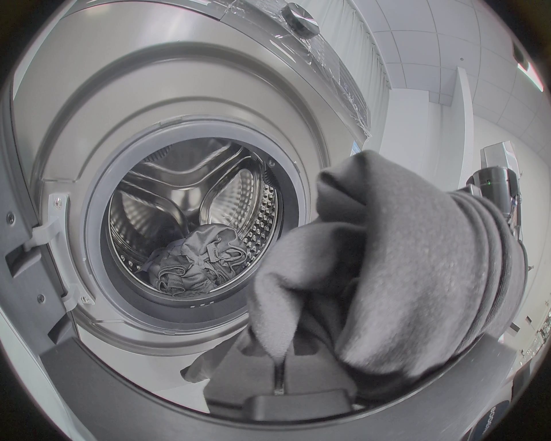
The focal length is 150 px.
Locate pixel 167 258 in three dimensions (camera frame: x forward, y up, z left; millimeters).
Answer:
(280, -87, 240)

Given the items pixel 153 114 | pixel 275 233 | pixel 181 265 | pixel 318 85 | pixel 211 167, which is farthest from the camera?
pixel 211 167

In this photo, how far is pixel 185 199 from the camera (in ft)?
1.24

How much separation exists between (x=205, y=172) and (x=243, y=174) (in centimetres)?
13.2

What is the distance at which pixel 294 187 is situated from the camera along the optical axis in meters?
0.22

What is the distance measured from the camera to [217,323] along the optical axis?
227mm

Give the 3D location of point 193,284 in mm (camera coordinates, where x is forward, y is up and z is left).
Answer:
(267, -132, 167)

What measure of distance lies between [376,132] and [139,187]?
251.4cm

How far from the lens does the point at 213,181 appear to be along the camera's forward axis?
1.358 feet

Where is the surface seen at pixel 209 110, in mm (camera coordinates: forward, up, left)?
(118, 106, 64)

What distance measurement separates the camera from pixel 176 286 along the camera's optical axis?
234mm

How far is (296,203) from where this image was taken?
0.809 ft

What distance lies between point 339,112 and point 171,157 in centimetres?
39.8

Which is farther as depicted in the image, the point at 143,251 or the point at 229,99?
the point at 143,251

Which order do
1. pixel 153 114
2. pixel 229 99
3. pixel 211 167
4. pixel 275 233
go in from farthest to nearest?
pixel 211 167, pixel 275 233, pixel 229 99, pixel 153 114

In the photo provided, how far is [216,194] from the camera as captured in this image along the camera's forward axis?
434 millimetres

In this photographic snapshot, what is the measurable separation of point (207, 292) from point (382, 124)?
2821 millimetres

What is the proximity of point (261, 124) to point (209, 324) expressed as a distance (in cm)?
32.1

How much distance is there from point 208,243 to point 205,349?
0.815 feet

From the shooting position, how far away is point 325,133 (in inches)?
8.51

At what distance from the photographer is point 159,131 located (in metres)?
0.09

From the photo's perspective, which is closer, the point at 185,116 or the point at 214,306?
the point at 185,116

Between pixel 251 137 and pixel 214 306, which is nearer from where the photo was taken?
pixel 251 137
